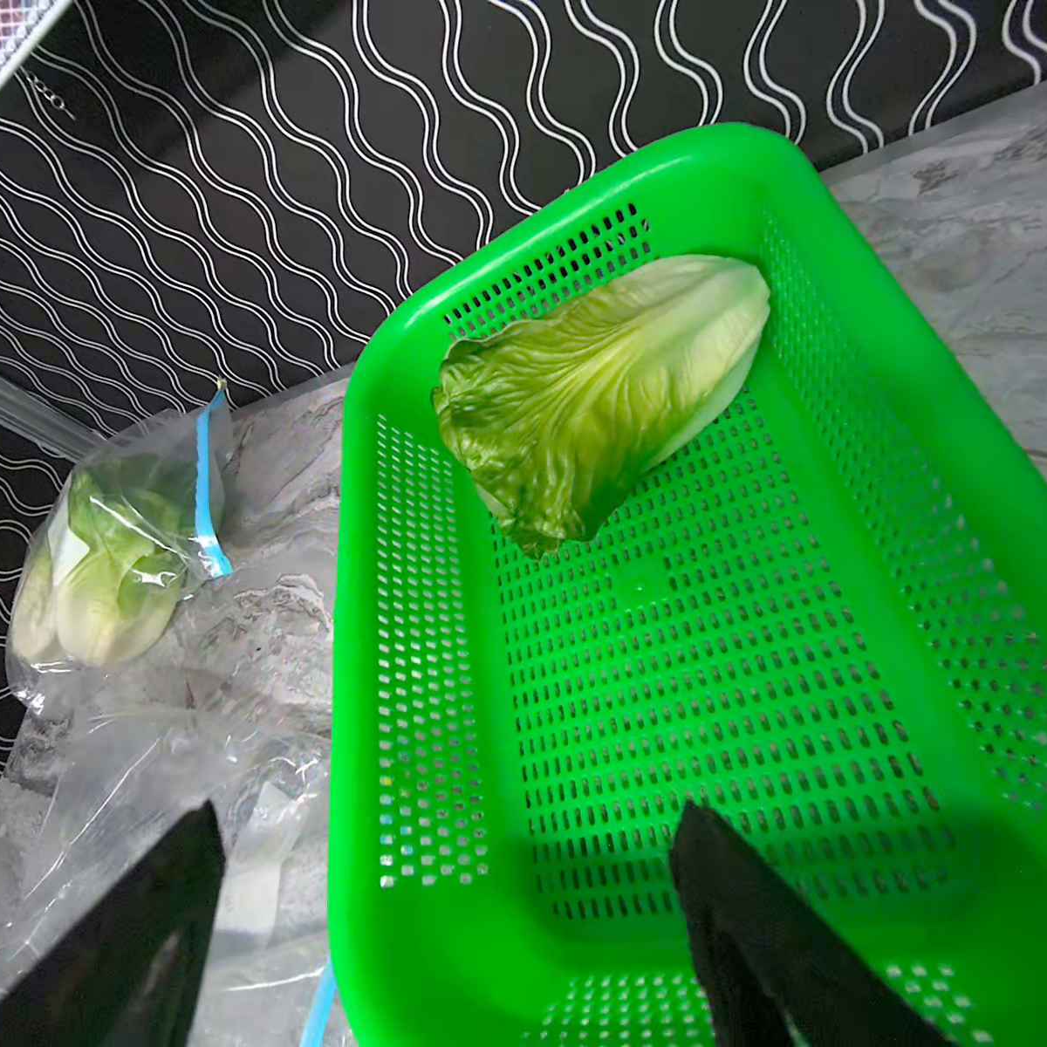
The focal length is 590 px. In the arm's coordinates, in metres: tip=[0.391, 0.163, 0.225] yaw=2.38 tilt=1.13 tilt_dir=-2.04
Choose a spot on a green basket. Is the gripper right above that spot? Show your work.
Green basket: pixel (840, 641)
Spot straight below the gripper: (714, 902)
Gap right in the picture ~ 0.073 m
Gap up in the picture ~ 0.087 m
Picture right, in the arm's axes = (cos(yaw), sin(yaw)) = (cos(2.38), sin(2.38)) = (-0.724, 0.690)
Picture up, in the arm's axes = (-sin(yaw), cos(yaw)) = (-0.690, -0.724)
Move = gap right * picture right + gap up * picture up = 0.073 * (-0.724, 0.690) + 0.087 * (-0.690, -0.724) = (-0.113, -0.013) m
Target = tip + move = (0.391, 0.163) + (-0.113, -0.013) = (0.278, 0.150) m
Length of the move = sqrt((-0.113)**2 + (-0.013)**2) = 0.114 m
Lined up (within 0.02 m)? 0.114 >= 0.02, so no
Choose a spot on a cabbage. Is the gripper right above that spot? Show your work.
Cabbage: pixel (567, 401)
Spot straight below the gripper: (714, 902)
Gap right in the picture ~ -0.004 m
Gap up in the picture ~ 0.176 m
Picture right, in the arm's axes = (cos(yaw), sin(yaw)) = (cos(2.38), sin(2.38)) = (-0.724, 0.690)
Picture up, in the arm's axes = (-sin(yaw), cos(yaw)) = (-0.690, -0.724)
Move = gap right * picture right + gap up * picture up = -0.004 * (-0.724, 0.690) + 0.176 * (-0.690, -0.724) = (-0.119, -0.130) m
Target = tip + move = (0.391, 0.163) + (-0.119, -0.130) = (0.272, 0.033) m
Length of the move = sqrt((-0.119)**2 + (-0.130)**2) = 0.176 m
Lined up (within 0.02 m)? 0.176 >= 0.02, so no
